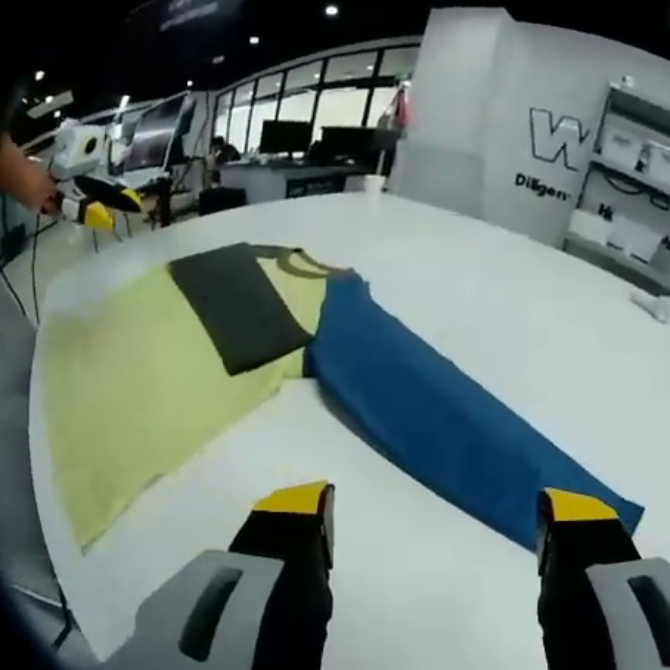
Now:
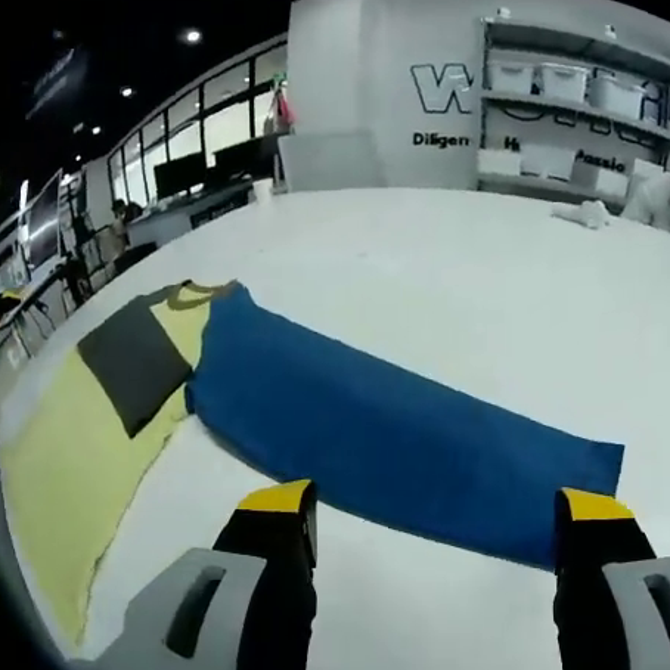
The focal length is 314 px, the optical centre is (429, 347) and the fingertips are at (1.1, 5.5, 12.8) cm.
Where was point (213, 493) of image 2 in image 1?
[314, 453]
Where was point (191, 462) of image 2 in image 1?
[298, 419]
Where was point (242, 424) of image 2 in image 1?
[362, 403]
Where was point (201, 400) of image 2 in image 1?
[319, 369]
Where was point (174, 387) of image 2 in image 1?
[291, 349]
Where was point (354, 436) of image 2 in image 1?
[459, 442]
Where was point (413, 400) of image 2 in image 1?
[507, 430]
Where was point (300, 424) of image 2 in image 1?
[414, 419]
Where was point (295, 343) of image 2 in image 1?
[412, 350]
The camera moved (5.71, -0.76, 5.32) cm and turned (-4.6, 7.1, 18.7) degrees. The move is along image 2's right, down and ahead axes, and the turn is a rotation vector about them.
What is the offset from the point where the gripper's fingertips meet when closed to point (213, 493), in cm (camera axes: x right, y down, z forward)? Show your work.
In image 1: (314, 453)
Lens distortion: too large to triangulate
Depth by eye ≈ 14.0 cm
Right of the camera ≈ -13.0 cm
Down from the camera ≈ 8.8 cm
Offset = (right, down, depth) - fingertips = (-13.0, 8.8, 14.0) - (1.1, 5.5, 12.8) = (-14.1, 3.3, 1.2) cm
Between the fingers? no
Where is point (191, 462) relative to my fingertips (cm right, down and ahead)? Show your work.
In image 1: (298, 419)
Lens distortion: too large to triangulate
Depth by eye ≈ 15.4 cm
Right of the camera ≈ -16.0 cm
Down from the camera ≈ 7.7 cm
Offset = (right, down, depth) - fingertips = (-16.0, 7.7, 15.4) - (1.1, 5.5, 12.8) = (-17.1, 2.2, 2.6) cm
Between the fingers? no
